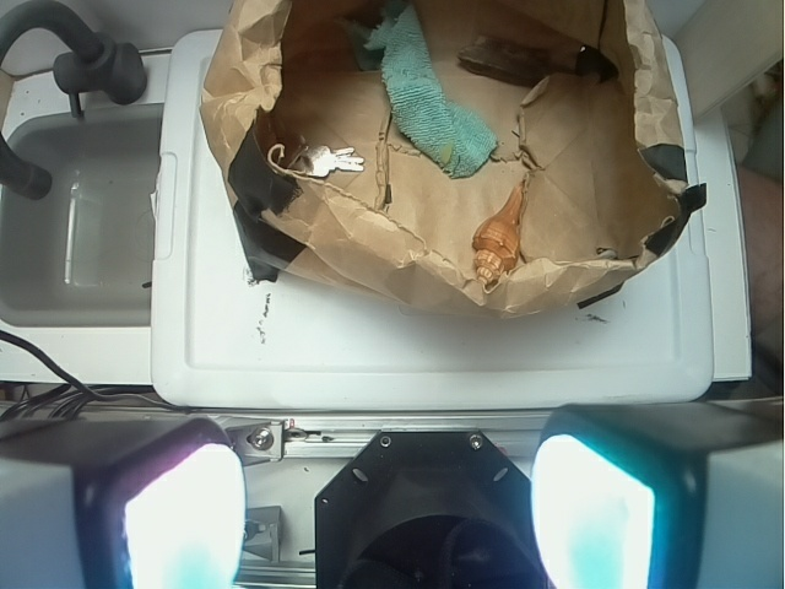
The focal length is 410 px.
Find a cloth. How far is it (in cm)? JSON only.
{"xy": [429, 98], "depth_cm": 28.0}
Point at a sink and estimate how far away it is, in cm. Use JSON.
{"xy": [74, 295], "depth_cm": 31.0}
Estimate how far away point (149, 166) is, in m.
0.317
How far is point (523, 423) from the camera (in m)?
0.283
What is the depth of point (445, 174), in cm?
30.4
